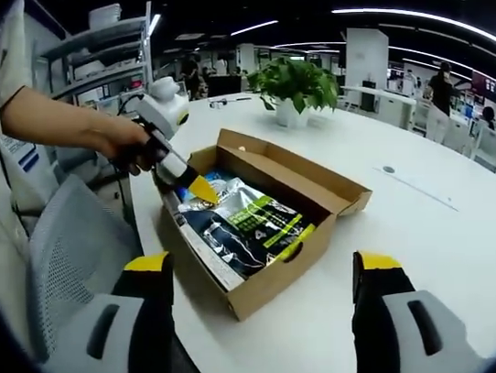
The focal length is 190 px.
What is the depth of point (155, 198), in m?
0.390
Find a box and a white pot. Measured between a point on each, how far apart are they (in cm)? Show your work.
Box: pixel (265, 174), depth ≈ 30.1 cm
White pot: pixel (288, 116), depth ≈ 76.4 cm
Gap in the image plane ≈ 24.8 cm
Depth gap = 76.4 - 30.1 = 46.3 cm
Distance = √(gap in the image plane² + depth gap²) = √(24.8² + 46.3²) = 52.5 cm
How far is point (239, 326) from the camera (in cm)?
17.2
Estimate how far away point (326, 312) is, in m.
0.181
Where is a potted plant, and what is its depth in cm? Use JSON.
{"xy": [292, 87], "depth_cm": 65.3}
